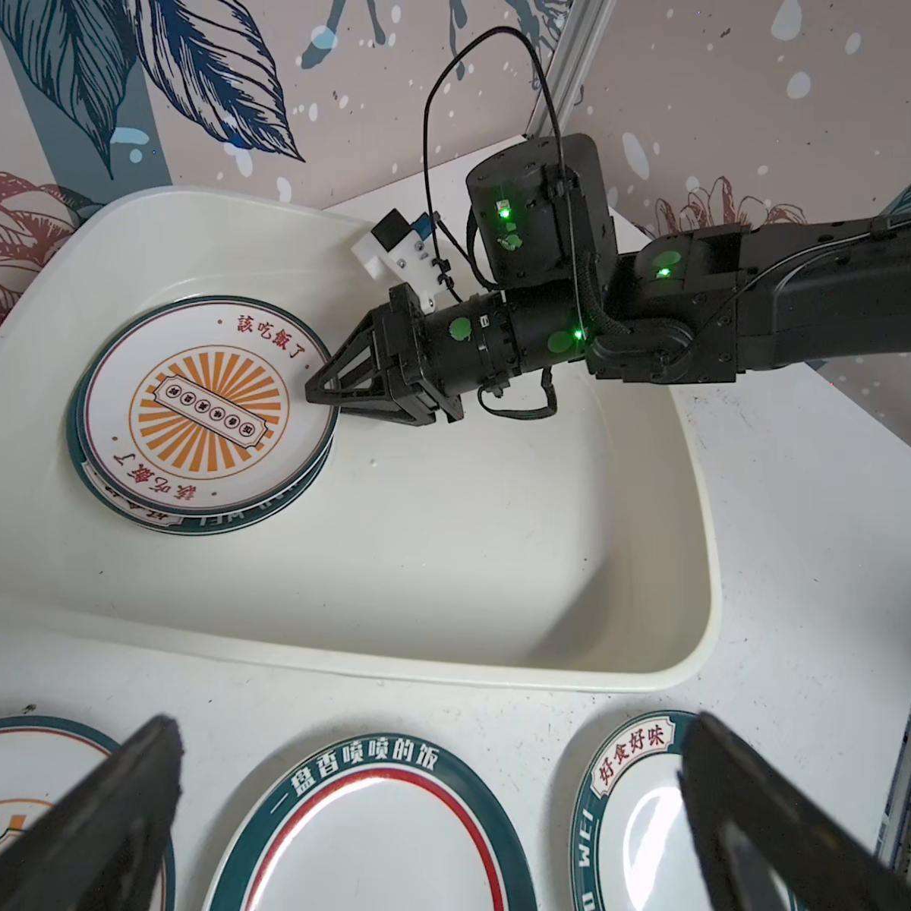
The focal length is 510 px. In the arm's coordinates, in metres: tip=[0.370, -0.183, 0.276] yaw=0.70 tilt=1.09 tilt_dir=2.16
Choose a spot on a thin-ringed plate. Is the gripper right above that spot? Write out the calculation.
Thin-ringed plate: at (379, 830)
Going straight down, the gripper lands at: (335, 802)
Gap right in the picture ≈ 0.027 m
Gap up in the picture ≈ -0.012 m
Picture right, in the arm's axes = (cos(yaw), sin(yaw)) = (cos(0.70), sin(0.70)) = (0.765, 0.644)
Picture up, in the arm's axes = (-sin(yaw), cos(yaw)) = (-0.644, 0.765)
Move = gap right × picture right + gap up × picture up = 0.027 × (0.765, 0.644) + (-0.012) × (-0.644, 0.765) = (0.028, 0.008) m
New position = tip + move = (0.370, -0.183) + (0.028, 0.008) = (0.398, -0.175) m
Distance to move = √(0.028² + 0.008²) = 0.029 m
Lined up (within 0.02 m)? 0.029 ≥ 0.02, so no
